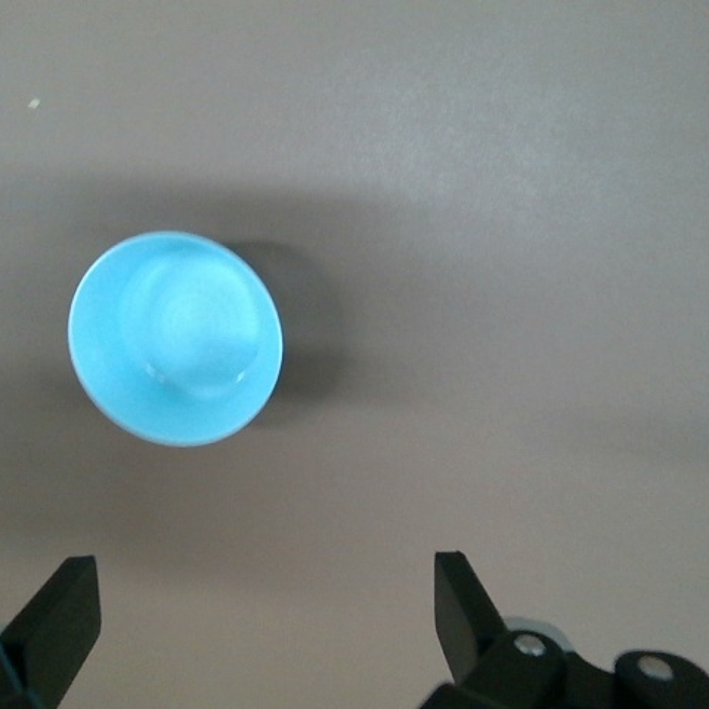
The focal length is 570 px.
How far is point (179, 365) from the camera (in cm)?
36.9
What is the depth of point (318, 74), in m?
0.315
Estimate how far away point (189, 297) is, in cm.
35.6
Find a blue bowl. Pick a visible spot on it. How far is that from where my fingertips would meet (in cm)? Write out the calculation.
Where the fingertips would meet: at (267, 564), depth ≈ 16.4 cm
Blue bowl: at (175, 328), depth ≈ 36.2 cm
Forward = object depth - fingertip depth = 36.2 - 16.4 = 19.8 cm
Right of the fingertips ≈ -7.1 cm
Down from the fingertips ≈ -7.8 cm
Total distance = √(forward² + right² + down²) = √(19.8² + (-7.1)² + (-7.8)²) = 22.4 cm
